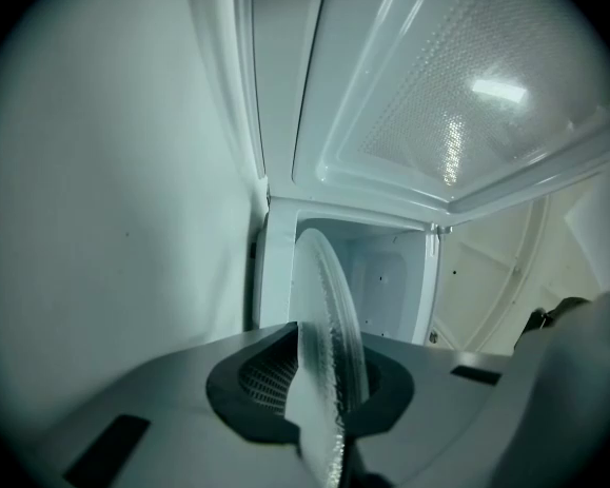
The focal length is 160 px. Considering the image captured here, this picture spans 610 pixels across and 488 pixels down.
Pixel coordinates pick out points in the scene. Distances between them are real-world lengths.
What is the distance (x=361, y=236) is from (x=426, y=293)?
7.39 inches

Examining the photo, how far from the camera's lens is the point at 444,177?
98mm

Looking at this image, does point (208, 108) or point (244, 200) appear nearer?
point (208, 108)

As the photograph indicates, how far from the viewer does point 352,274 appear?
38.7 cm

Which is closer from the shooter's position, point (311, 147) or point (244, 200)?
point (311, 147)

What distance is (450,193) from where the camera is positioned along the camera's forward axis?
11.3cm

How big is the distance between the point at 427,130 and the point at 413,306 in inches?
7.99

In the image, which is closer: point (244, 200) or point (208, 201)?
point (208, 201)

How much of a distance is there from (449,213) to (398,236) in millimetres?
99

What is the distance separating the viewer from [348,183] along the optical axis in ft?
0.373

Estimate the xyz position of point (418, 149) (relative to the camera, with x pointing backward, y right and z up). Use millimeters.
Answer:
(-79, 72, 60)

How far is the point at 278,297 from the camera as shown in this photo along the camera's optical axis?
14.5cm

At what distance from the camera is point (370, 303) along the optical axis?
0.319 metres

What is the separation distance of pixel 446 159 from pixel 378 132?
5.7 centimetres

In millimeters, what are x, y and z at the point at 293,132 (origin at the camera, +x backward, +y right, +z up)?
(-70, -6, 56)

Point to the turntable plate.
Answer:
(328, 319)

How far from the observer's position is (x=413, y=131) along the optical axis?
6.7cm

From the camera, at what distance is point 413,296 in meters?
0.183
